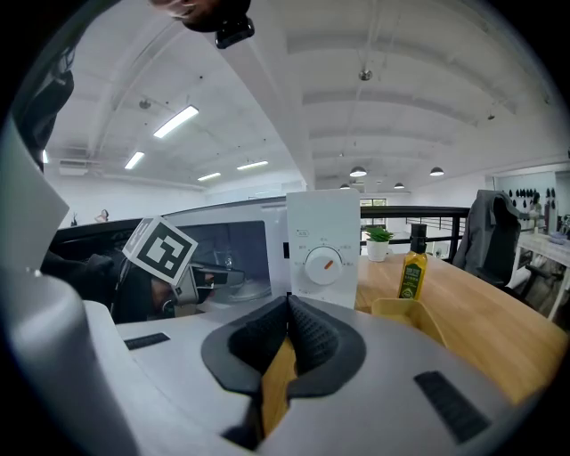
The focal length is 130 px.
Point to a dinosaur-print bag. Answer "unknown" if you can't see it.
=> unknown
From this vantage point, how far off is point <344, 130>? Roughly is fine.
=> 372cm
